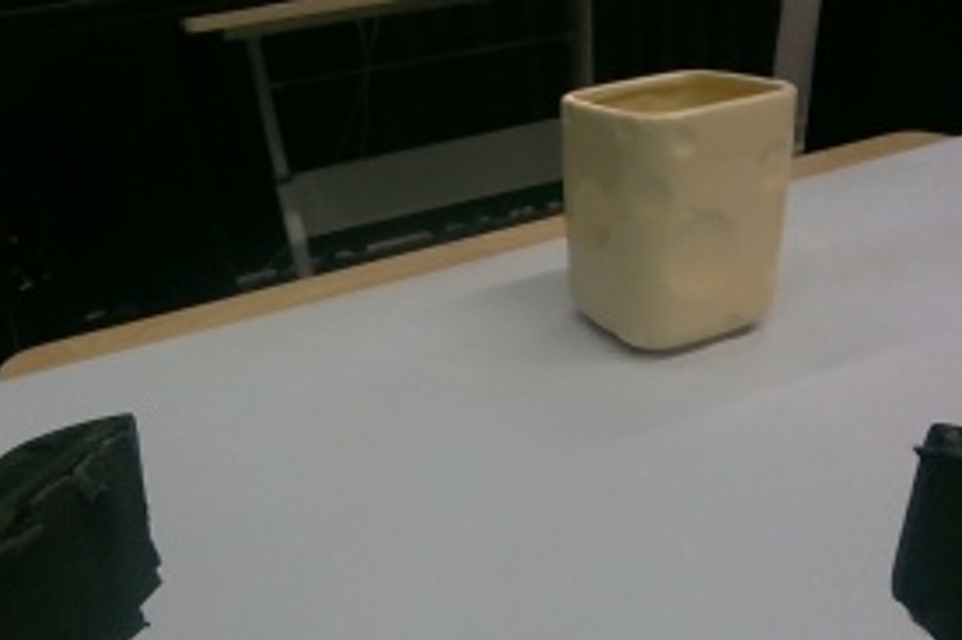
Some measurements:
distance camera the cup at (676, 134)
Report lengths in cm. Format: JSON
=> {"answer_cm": 30.4}
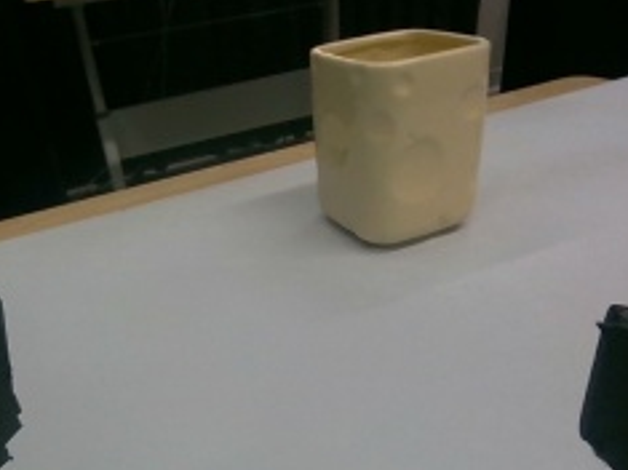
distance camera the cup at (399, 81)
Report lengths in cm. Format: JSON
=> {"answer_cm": 30.2}
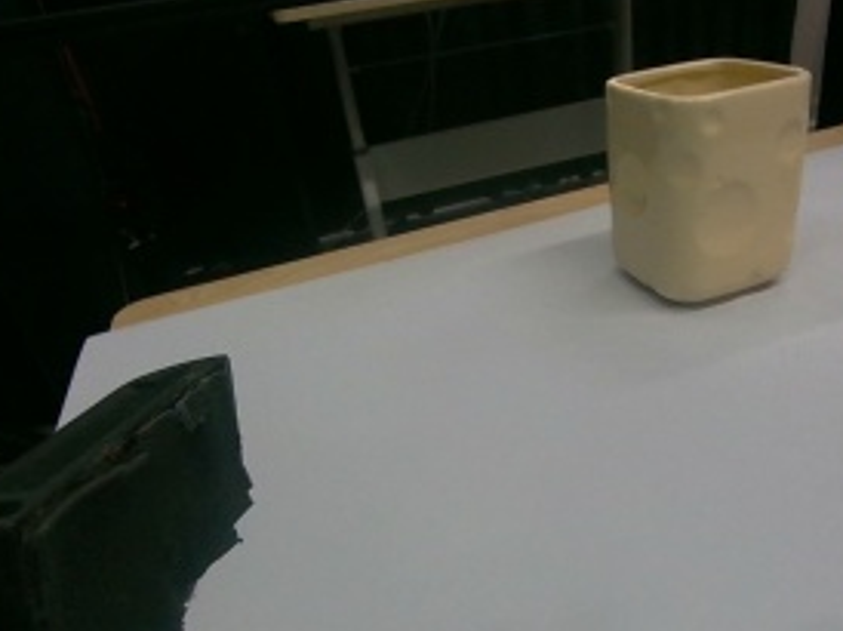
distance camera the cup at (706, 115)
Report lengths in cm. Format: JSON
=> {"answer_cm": 30.6}
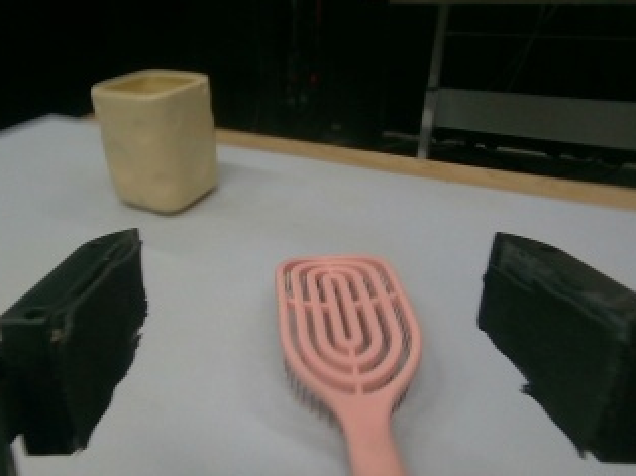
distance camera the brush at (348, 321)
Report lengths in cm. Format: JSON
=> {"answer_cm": 23.9}
